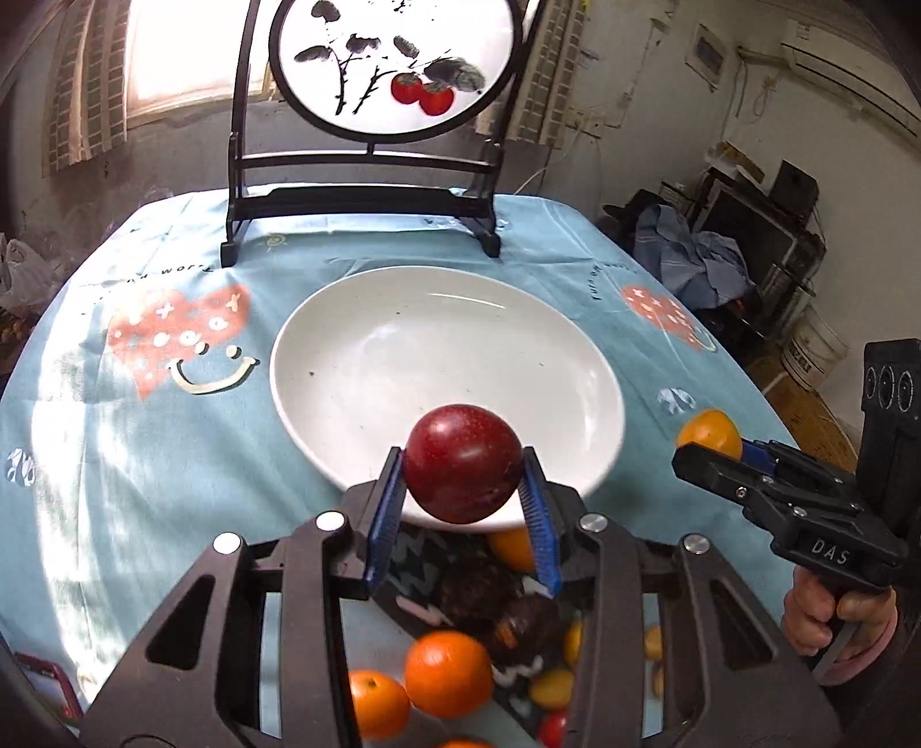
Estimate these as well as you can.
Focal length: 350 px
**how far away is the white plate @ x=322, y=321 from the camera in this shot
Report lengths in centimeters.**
26.3 centimeters.

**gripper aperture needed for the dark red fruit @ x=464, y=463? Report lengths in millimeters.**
36 millimeters.

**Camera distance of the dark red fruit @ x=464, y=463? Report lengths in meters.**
0.095 meters.

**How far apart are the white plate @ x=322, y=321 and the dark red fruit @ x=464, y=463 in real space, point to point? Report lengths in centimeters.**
21.0 centimeters.

